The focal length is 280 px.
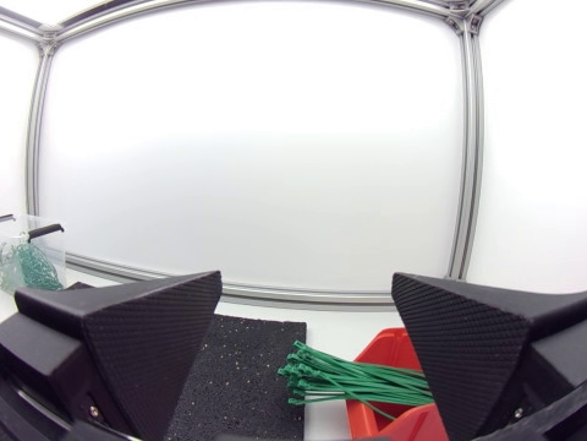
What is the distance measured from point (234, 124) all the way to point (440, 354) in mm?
624

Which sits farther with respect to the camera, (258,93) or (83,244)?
(83,244)

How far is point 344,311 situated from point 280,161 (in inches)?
14.76

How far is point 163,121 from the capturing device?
2.008 ft

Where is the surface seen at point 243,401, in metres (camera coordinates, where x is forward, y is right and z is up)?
(0.318, -0.071, -0.246)

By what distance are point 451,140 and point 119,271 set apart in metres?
0.926

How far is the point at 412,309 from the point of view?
8.4 cm

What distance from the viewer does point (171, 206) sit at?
65.0 cm

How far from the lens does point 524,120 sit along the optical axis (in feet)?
1.209

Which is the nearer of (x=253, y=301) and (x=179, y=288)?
(x=179, y=288)

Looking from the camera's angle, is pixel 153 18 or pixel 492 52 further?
pixel 153 18

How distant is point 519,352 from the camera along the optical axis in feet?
0.118

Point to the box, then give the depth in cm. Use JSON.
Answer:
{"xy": [389, 357], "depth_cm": 32.1}

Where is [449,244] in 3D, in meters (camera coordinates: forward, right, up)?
(0.623, 0.391, -0.064)

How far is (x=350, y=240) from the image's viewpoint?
637 mm

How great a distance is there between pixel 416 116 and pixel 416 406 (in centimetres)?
58.2

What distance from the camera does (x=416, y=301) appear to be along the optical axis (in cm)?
8.2

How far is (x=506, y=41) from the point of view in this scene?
14.33 inches
